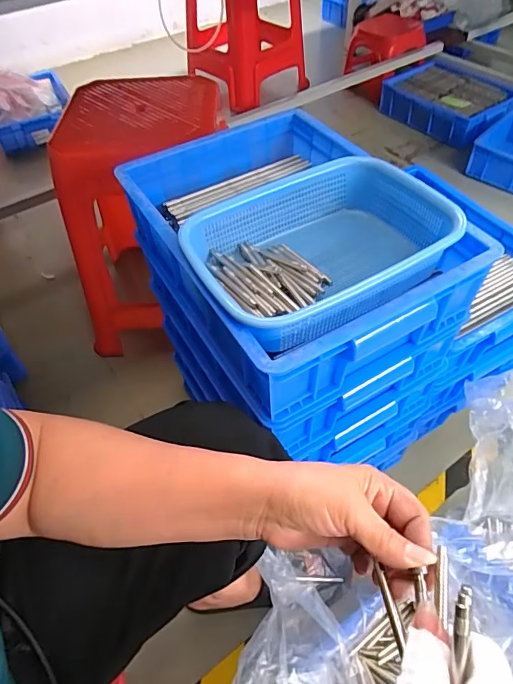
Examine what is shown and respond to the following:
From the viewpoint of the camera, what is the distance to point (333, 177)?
579 mm

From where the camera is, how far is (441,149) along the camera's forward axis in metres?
1.537

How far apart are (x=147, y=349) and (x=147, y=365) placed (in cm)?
3.6

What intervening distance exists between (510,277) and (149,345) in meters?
0.733

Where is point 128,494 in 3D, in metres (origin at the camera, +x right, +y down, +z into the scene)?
(-0.092, 0.110, 0.326)

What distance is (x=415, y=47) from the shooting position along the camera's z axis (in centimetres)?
172.8

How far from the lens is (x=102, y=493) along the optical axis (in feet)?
1.079

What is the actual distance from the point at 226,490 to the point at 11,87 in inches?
67.91

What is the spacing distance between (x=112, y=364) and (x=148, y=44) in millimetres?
1637

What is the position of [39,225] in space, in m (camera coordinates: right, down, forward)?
(-0.651, -0.349, 1.358)

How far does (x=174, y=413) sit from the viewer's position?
440mm

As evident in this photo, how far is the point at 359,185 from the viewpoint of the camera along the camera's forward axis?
584 mm

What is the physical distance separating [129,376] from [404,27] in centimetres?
175.1

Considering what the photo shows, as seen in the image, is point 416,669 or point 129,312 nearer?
point 416,669

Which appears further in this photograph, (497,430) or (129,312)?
(129,312)

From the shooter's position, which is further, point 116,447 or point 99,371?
point 99,371

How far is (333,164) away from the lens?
1.891ft

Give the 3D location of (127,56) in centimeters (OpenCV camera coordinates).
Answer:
(-56.5, -125.5, 199.1)

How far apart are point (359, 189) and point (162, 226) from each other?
25.7cm

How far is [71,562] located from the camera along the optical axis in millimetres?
373

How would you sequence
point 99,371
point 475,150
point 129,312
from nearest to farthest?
point 129,312 < point 99,371 < point 475,150

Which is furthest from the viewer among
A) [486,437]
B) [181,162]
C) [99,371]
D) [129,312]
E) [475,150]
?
[475,150]

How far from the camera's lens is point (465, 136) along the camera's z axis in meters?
1.509
